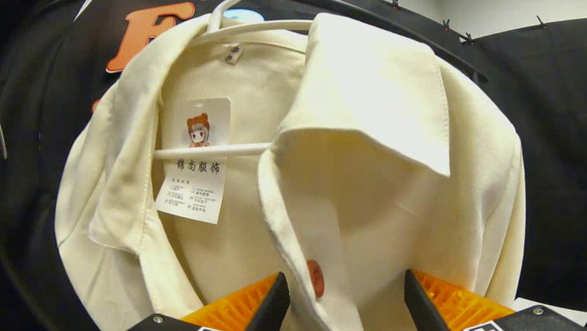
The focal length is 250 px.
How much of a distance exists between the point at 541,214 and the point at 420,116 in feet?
4.029

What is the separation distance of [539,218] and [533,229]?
65 mm

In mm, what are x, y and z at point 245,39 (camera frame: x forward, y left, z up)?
(172, 43, 113)

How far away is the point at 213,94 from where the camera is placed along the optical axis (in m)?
0.172

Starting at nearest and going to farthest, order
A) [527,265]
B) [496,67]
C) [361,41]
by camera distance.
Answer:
[361,41] → [527,265] → [496,67]

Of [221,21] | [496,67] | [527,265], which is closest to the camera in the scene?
[221,21]

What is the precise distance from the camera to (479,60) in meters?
1.003

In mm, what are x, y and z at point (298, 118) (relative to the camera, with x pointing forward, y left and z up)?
(89, -1, 19)

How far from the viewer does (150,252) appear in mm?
120

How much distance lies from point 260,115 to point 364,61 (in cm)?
8.6

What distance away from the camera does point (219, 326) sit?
0.264 feet

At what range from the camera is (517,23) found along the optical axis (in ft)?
3.178

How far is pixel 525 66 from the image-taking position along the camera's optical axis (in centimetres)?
74.4

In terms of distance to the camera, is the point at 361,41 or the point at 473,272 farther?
the point at 361,41

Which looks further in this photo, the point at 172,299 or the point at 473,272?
the point at 172,299

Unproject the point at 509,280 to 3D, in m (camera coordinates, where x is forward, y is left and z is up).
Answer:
(0.082, -0.116, -0.076)

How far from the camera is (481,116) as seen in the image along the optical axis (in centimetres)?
8.9

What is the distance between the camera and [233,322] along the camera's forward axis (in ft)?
0.276

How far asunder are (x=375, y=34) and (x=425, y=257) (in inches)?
5.56

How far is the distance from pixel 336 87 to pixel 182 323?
125 mm

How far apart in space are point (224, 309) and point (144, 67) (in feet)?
0.570

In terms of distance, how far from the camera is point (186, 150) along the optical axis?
6.69 inches

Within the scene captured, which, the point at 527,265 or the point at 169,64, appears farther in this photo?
the point at 527,265
